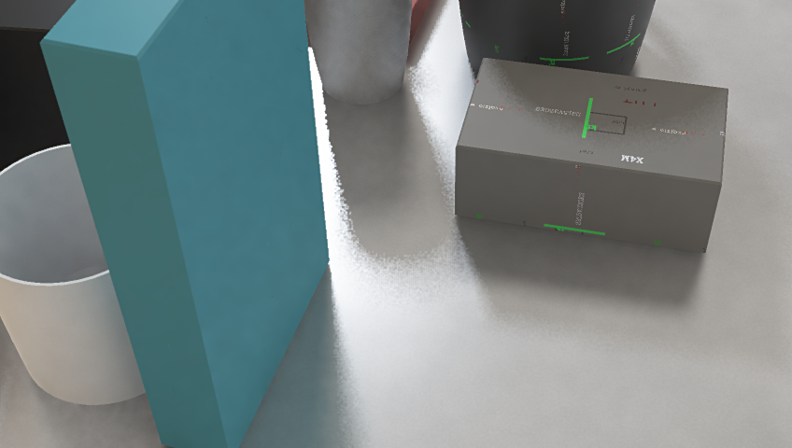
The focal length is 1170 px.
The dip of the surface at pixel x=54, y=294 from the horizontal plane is 90°.
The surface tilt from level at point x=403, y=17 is 87°.
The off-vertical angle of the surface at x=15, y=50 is 0°.
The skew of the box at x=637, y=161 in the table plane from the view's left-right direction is 14°.
